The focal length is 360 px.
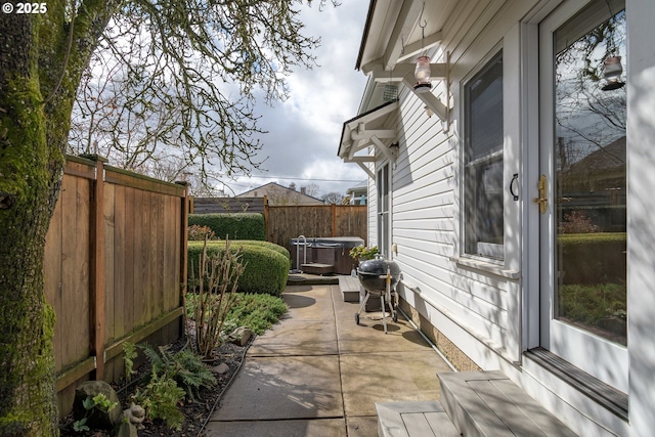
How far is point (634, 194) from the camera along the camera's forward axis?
135 centimetres

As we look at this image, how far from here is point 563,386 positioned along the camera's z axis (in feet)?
5.65

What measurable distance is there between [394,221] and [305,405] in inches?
150

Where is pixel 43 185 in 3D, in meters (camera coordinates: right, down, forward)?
(-1.10, -0.13, 1.39)

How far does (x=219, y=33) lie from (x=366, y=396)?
11.8 ft

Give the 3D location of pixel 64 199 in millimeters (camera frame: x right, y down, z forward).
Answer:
(-1651, -122, 2254)

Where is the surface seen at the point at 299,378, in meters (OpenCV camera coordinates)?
(-0.25, 1.41, 3.16)

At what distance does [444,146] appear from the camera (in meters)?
3.55

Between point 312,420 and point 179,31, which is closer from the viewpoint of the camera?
point 312,420

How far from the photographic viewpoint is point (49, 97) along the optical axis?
1.33 meters

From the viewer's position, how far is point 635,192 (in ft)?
4.41

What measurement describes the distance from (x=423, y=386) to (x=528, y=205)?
1.73 m

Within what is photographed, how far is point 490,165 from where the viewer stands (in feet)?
8.79

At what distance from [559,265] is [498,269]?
1.40 ft

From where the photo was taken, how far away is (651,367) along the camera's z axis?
4.07ft

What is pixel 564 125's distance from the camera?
75.2 inches

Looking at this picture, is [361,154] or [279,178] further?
[279,178]

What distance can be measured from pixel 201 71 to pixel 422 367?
3.58 m

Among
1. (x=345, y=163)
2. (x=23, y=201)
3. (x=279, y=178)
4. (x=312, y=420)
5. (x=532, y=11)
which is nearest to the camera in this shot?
(x=23, y=201)

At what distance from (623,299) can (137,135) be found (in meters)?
7.22

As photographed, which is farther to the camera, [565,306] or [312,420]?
[312,420]

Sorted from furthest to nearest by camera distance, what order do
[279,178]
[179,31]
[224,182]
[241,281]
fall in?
[279,178] > [241,281] > [224,182] > [179,31]

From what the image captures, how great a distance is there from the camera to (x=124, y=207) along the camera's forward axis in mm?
2932
